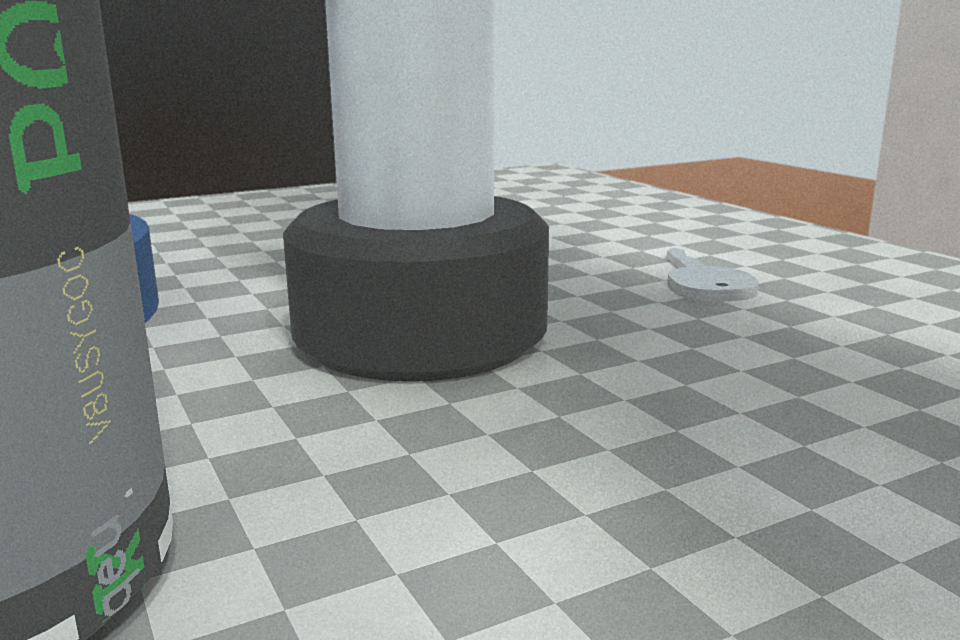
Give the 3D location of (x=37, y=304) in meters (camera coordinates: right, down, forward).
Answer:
(-0.051, -0.002, 0.100)

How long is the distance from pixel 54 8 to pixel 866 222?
4.489 meters

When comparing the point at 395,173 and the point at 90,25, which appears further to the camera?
the point at 395,173

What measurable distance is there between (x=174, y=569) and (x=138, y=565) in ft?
0.053

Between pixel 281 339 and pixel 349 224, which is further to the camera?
pixel 281 339

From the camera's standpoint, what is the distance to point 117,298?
113 millimetres

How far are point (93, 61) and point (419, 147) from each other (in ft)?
0.327

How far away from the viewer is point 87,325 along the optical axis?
10.7 centimetres

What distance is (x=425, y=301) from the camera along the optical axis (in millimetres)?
197

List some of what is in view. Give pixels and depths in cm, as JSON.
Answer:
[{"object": "key", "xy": [708, 280], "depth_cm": 27.4}]

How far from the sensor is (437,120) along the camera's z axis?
0.655 feet

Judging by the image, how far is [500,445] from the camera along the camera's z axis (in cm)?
17.6

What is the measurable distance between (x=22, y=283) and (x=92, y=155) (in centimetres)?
1.9

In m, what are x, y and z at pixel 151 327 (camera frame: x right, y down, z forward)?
(-0.094, 0.002, 0.247)

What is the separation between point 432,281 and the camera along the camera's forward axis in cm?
19.6

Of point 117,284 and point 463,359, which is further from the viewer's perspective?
point 463,359

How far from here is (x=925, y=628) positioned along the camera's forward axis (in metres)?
0.122

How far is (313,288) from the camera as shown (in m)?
0.206
